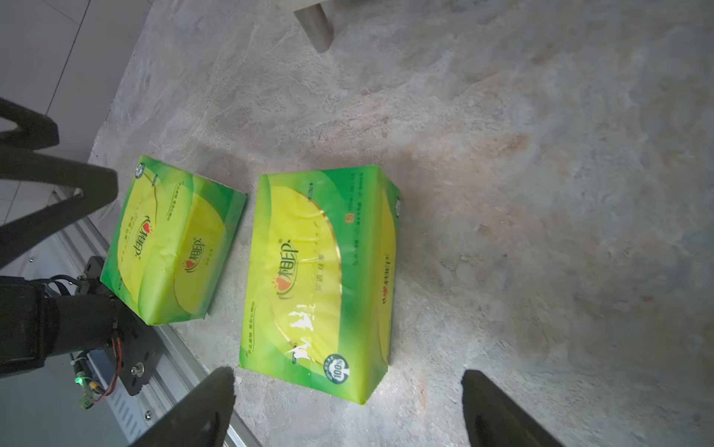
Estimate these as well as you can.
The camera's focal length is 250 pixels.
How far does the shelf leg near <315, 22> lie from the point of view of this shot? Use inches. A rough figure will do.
9 inches

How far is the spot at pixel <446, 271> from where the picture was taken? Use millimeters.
192 millimeters

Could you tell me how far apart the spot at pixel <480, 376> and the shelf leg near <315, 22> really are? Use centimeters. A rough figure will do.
29 centimeters

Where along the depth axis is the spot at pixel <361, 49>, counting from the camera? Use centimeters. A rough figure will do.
25 centimeters

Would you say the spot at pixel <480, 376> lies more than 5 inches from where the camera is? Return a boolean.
false

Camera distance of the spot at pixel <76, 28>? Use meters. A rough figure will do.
0.41 meters

